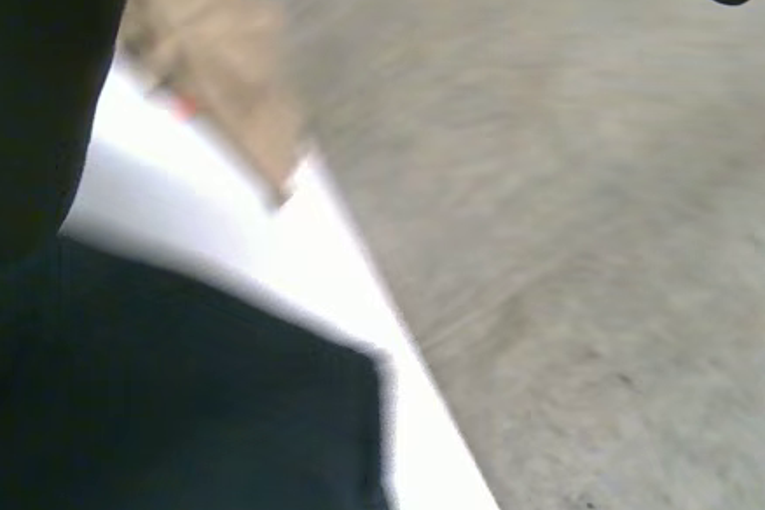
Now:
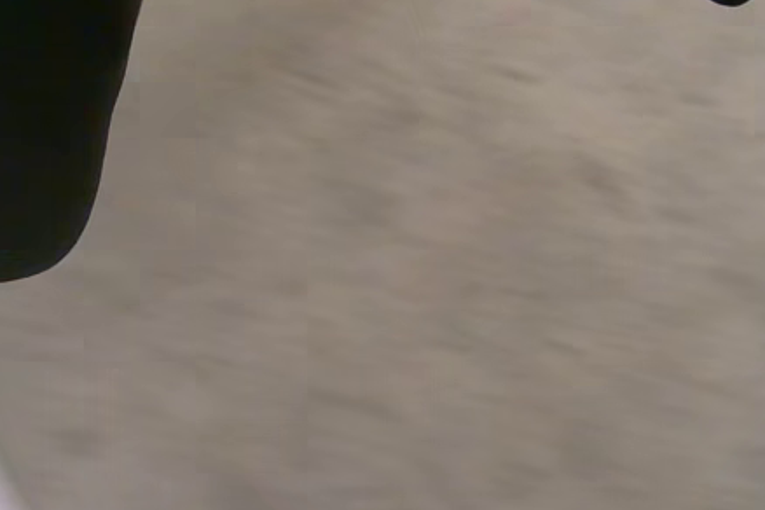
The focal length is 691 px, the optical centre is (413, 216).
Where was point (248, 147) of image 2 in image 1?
[755, 237]
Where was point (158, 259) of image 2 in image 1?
[661, 345]
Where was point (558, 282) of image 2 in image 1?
out of view
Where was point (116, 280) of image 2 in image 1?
[619, 361]
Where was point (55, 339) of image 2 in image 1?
[562, 410]
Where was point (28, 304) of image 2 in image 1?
[537, 374]
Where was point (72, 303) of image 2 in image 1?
[578, 377]
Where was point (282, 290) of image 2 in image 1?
out of view
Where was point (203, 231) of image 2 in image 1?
[708, 321]
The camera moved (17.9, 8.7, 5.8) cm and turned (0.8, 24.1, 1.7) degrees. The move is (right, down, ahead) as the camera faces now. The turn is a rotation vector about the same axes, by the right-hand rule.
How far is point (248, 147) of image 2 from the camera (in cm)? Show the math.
Same point in image 1: (755, 237)
Lens distortion: small
Corrected for the turn = (755, 237) rotated by (-0.8, -24.1, -1.7) degrees = (441, 239)
Disparity in x = 441 - 248 = 193 px
Pixels from centre = 441 - 413 = 28 px
Depth = (focal length * move right - pixels from centre * move ahead) / disparity = (691 * 17.9 - 28 * 5.8) / 193 = (12368.9 - 162.4) / 193 = 12206.5 / 193 = 63.2 cm
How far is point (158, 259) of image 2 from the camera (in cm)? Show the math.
Same point in image 1: (661, 345)
Lens distortion: small
Corrected for the turn = (661, 345) rotated by (-0.8, -24.1, -1.7) degrees = (364, 345)
Disparity in x = 364 - 158 = 206 px
Pixels from centre = 364 - 413 = -49 px
Depth = (focal length * move right - pixels from centre * move ahead) / disparity = (691 * 17.9 - (-49) * 5.8) / 206 = (12368.9 - (-284.2)) / 206 = 12653.1 / 206 = 61.4 cm
